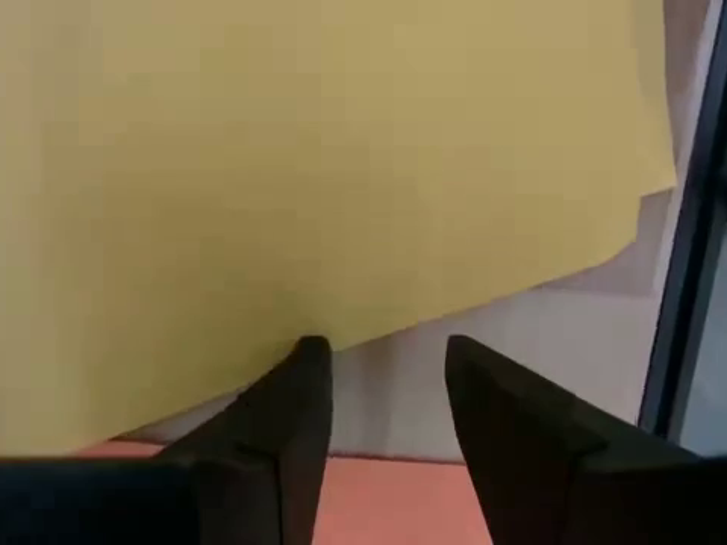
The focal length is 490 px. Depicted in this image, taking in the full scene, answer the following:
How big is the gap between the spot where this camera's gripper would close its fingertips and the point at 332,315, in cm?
1.7

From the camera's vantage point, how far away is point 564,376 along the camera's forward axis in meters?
0.124

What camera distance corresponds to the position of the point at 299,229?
106 millimetres

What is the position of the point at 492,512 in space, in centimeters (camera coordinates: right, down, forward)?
(2.1, 4.0, 8.1)

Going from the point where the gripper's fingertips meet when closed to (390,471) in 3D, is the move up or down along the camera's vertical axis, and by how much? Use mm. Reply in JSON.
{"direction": "down", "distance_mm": 26}

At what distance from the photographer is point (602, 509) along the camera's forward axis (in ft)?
0.177

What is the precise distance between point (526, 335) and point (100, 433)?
0.101m

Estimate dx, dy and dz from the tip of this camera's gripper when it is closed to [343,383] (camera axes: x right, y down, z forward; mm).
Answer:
(-12, 5, -1)

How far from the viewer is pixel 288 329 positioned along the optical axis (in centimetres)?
11.0

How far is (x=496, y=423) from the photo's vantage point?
0.079 meters

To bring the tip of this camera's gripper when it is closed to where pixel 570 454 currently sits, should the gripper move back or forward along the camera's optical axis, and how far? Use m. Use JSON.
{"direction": "back", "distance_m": 0.050}

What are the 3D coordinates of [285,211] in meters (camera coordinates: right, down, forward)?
(-0.017, -0.013, 0.105)

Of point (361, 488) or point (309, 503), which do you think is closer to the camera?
point (309, 503)

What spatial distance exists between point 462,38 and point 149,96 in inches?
2.59

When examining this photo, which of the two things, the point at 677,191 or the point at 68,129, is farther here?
the point at 677,191

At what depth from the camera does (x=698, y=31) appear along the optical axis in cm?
11.6

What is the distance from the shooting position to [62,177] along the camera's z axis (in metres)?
0.096

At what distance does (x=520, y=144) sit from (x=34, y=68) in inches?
3.97

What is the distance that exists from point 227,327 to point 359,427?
0.037 meters

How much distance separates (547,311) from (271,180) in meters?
0.072

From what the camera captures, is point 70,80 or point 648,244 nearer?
point 70,80

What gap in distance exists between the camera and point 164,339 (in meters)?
0.107

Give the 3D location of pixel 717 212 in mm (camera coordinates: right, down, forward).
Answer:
(90, -15, 126)

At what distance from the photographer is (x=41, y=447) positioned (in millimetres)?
104

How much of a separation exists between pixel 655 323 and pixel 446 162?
0.237ft
